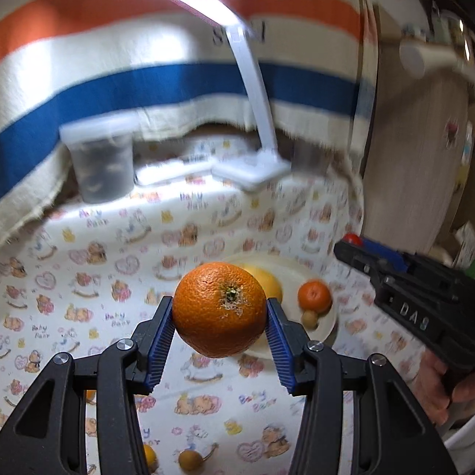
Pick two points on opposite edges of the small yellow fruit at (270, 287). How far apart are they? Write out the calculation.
Physical size: about 5.4 cm
Endpoints: (252, 266), (281, 300)
Apparent size = sqrt((281 - 252)^2 + (300 - 266)^2) = 45 px
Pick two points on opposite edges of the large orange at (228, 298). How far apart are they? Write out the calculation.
Physical size: about 4.6 cm
Endpoints: (186, 342), (252, 275)
Apparent size = sqrt((252 - 186)^2 + (342 - 275)^2) = 94 px
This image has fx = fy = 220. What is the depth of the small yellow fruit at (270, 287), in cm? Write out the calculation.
Distance from the camera = focal length * physical size / apparent size = 220 * 5.4 / 45 = 26.4 cm
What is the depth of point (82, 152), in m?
0.210
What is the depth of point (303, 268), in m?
0.354
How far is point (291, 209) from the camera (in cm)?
36.5
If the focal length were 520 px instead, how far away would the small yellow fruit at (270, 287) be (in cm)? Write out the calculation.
Distance from the camera = focal length * physical size / apparent size = 520 * 5.4 / 45 = 62.4 cm
